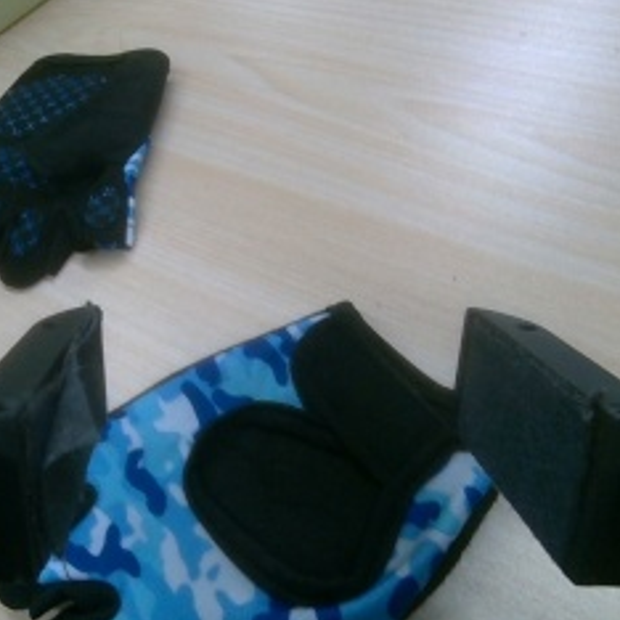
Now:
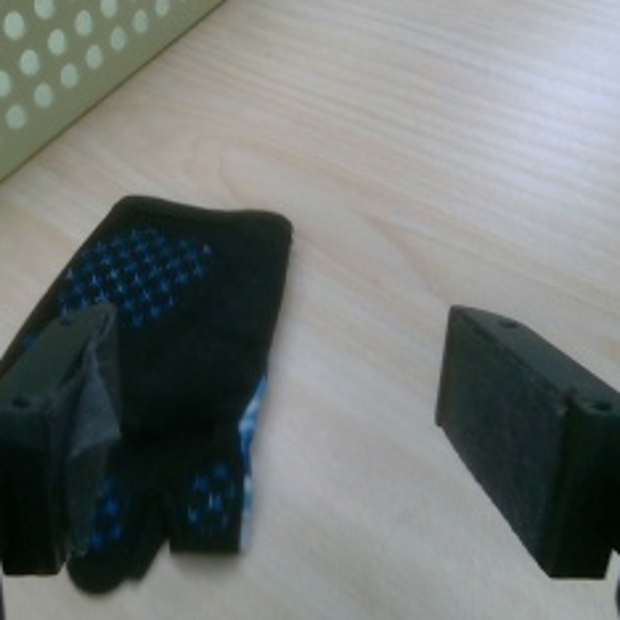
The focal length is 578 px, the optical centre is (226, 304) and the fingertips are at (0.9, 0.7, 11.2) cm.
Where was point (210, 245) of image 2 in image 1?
[106, 76]
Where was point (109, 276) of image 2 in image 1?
[30, 104]
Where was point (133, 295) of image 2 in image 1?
[48, 112]
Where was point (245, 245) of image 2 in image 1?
[130, 70]
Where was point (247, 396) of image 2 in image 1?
[132, 150]
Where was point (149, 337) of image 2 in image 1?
[56, 124]
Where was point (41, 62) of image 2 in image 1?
out of view
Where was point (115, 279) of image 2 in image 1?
[34, 105]
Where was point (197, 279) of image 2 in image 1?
[95, 94]
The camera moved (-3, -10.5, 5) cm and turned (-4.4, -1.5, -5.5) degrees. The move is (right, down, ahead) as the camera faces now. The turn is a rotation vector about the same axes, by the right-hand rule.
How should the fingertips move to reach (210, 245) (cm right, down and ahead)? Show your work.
Match in image 1: (106, 76)
Lens distortion: small
With the camera's turn undone = (106, 76) rotated by (4.4, 1.5, 5.5) degrees = (143, 14)
Disparity in y = 14 - 245 = -231 px
Pixels from centre = 14 - 304 = -290 px
Depth = (focal length * move down - pixels from centre * move ahead) / disparity = (578 * (-10.5) - (-290) * 5) / (-231) = (-6069 - (-1450)) / (-231) = -4619 / (-231) = 20.0 cm
Right of the camera = (x - centre x) * depth / focal length = (210 - 226) * 20.0 / 578 = -0.6 cm
Down from the camera = (y - centre y) * depth / focal length = (245 - 304) * 20.0 / 578 = -2.0 cm
Offset = (right, down, depth) - fingertips = (-0.6, -2.0, 20.0) - (0.9, 0.7, 11.2) = (-1.5, -2.7, 8.8) cm
Between the fingers? no
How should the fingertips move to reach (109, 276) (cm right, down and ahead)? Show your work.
Match in image 1: (30, 104)
Lens distortion: small
With the camera's turn undone = (30, 104) rotated by (4.4, 1.5, 5.5) degrees = (63, 37)
Disparity in y = 37 - 276 = -239 px
Pixels from centre = 37 - 304 = -267 px
Depth = (focal length * move down - pixels from centre * move ahead) / disparity = (578 * (-10.5) - (-267) * 5) / (-239) = (-6069 - (-1335)) / (-239) = -4734 / (-239) = 19.8 cm
Right of the camera = (x - centre x) * depth / focal length = (109 - 226) * 19.8 / 578 = -4.0 cm
Down from the camera = (y - centre y) * depth / focal length = (276 - 304) * 19.8 / 578 = -1.0 cm
Offset = (right, down, depth) - fingertips = (-4.0, -1.0, 19.8) - (0.9, 0.7, 11.2) = (-4.9, -1.7, 8.6) cm
Between the fingers? no
